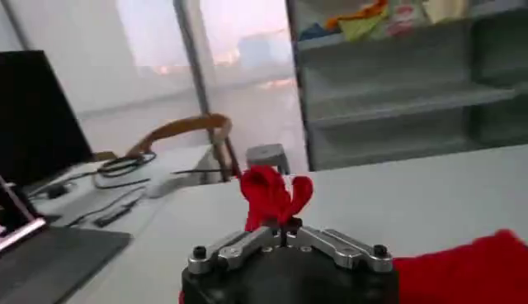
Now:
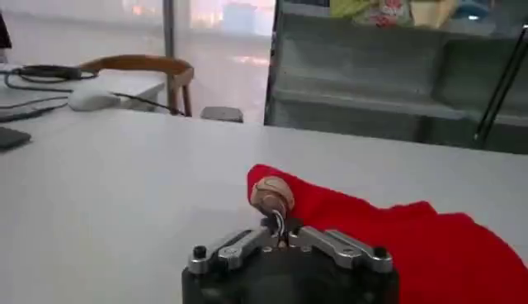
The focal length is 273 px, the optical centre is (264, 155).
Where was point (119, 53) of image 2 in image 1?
[163, 122]
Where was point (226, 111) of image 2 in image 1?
[268, 148]
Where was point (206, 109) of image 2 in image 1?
[249, 150]
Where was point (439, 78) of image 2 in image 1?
[476, 61]
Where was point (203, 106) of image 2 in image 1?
[245, 148]
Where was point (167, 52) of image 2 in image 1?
[202, 108]
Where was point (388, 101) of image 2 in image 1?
[426, 101]
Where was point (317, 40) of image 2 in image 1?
[337, 62]
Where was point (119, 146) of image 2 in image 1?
[198, 228]
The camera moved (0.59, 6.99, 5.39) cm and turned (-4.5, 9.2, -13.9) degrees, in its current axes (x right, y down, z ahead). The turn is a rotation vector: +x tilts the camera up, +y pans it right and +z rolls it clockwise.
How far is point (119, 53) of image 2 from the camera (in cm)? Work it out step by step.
In image 1: (163, 122)
Lens distortion: small
Corrected for the turn = (163, 122) rotated by (4.5, -9.2, 13.9) degrees = (123, 66)
Shift in y = 66 - 53 = 13 px
Pixels from centre = 66 - 155 = -89 px
Depth = (focal length * move down - pixels from centre * move ahead) / shift = (273 * 6.99 - (-89) * 5.39) / 13 = (1908.27 - (-479.71)) / 13 = 2387.98 / 13 = 183.7 cm
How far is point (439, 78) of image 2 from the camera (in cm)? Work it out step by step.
In image 1: (476, 61)
Lens distortion: small
Corrected for the turn = (476, 61) rotated by (4.5, -9.2, 13.9) degrees = (434, 93)
Shift in y = 93 - 78 = 15 px
Pixels from centre = 93 - 155 = -62 px
Depth = (focal length * move down - pixels from centre * move ahead) / shift = (273 * 6.99 - (-62) * 5.39) / 15 = (1908.27 - (-334.18)) / 15 = 2242.45 / 15 = 149.5 cm
